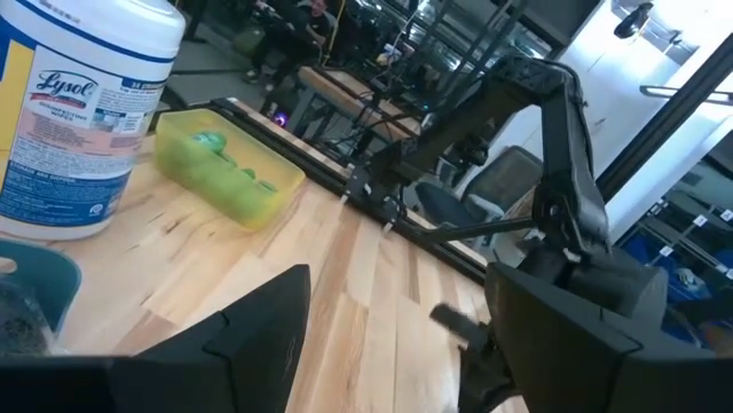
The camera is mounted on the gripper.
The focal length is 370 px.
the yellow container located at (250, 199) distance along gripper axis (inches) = 14.2
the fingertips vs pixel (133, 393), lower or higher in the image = higher
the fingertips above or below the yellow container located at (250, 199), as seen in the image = below
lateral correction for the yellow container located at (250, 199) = left
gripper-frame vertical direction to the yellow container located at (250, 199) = down
